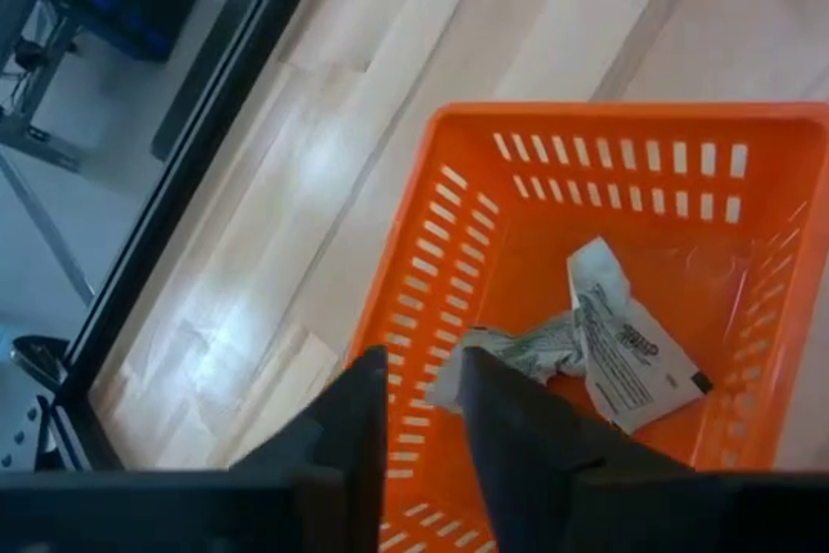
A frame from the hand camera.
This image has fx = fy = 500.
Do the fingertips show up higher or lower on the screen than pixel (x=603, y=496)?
Higher.
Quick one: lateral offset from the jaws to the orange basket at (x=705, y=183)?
Right by 8.5 centimeters.
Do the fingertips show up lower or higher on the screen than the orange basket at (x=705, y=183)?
Lower.
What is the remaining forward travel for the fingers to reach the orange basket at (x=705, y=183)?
About 5.0 centimeters.
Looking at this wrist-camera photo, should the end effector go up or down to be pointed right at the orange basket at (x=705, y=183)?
Up.
